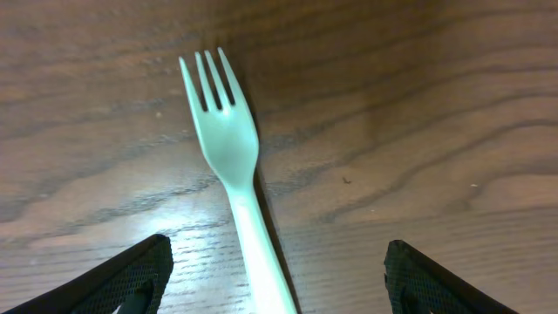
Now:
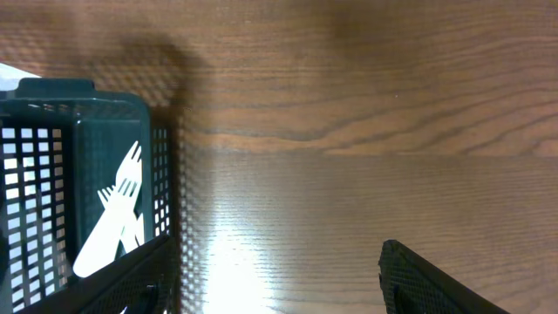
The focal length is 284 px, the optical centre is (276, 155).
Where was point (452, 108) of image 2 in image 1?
[290, 129]
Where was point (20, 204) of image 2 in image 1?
out of view
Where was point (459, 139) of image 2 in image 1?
[312, 193]
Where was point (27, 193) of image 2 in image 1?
out of view
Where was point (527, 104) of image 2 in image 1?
[460, 104]
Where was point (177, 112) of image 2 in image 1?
out of view
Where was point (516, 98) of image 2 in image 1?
[434, 94]
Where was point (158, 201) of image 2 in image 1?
out of view
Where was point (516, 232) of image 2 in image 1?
out of view
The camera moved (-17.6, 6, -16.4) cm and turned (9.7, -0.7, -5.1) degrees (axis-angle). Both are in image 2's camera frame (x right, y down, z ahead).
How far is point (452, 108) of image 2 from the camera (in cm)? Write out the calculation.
Same point in image 1: (290, 129)
Lens distortion: small
Without the rotation = (290, 129) rotated by (-9.7, 0.7, 5.1) degrees = (294, 179)
Disparity in x = 294 - 452 = -158 px
Pixels from centre = 294 - 276 = 18 px
Depth = (focal length * move right - pixels from centre * move ahead) / disparity = (284 * (-17.6) - 18 * (-16.4)) / (-158) = (-4998.4 - (-295.2)) / (-158) = -4703.2 / (-158) = 29.8 cm
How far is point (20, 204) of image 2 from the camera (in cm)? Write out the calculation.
Same point in image 1: out of view, so can't triangulate
Estimated depth: about 24.0 cm
